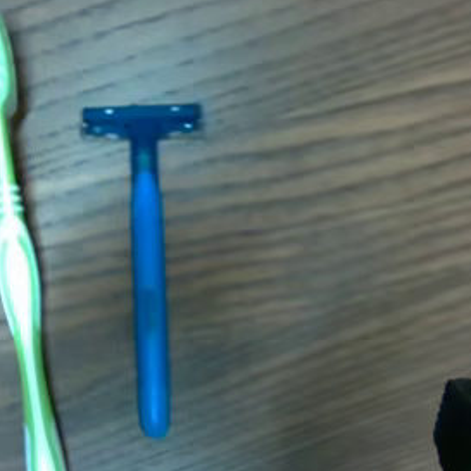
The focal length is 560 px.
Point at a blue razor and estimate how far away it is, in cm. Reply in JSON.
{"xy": [137, 123], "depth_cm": 18.7}
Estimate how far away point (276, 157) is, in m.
0.202
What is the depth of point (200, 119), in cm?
19.8
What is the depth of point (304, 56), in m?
0.202
